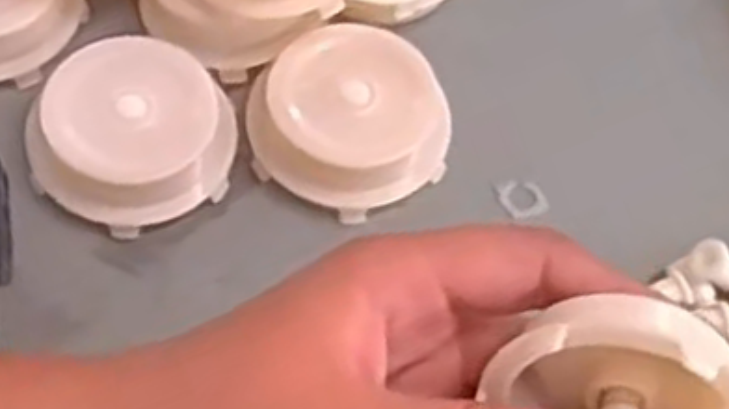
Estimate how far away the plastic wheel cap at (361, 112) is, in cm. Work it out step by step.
Opposite edges: (244, 124), (452, 124)
Real size ≈ 5.9 cm
Apparent size = 452 - 244 = 208 px
Focal length ≈ 1270 px
Depth = focal length · real size / apparent size = 1270 · 5.9 / 208 = 36.0 cm
